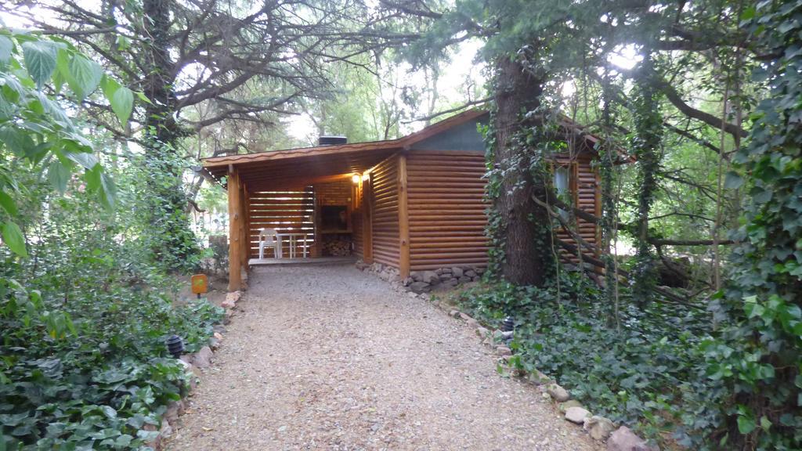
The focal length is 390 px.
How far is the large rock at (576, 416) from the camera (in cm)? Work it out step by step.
Edge pixels: (564, 415), (590, 415)
Real span ≈ 19.2 cm
Span in the image = 590 - 564 = 26 px
Depth = focal length * real span / span in the image = 390 * 19.2 / 26 = 288.0 cm
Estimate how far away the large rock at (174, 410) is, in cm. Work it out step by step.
Edge pixels: (182, 400), (167, 420)
Real span ≈ 18.6 cm
Span in the image = sqrt((182 - 167)^2 + (420 - 400)^2) = 25 px
Depth = focal length * real span / span in the image = 390 * 18.6 / 25 = 290.2 cm
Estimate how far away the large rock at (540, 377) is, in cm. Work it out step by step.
Edge pixels: (529, 372), (551, 383)
Real span ≈ 21.3 cm
Span in the image = sqrt((551 - 529)^2 + (383 - 372)^2) = 25 px
Depth = focal length * real span / span in the image = 390 * 21.3 / 25 = 332.3 cm
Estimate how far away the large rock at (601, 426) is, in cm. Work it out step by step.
Edge pixels: (583, 428), (614, 428)
Real span ≈ 21.0 cm
Span in the image = 614 - 583 = 31 px
Depth = focal length * real span / span in the image = 390 * 21.0 / 31 = 264.2 cm
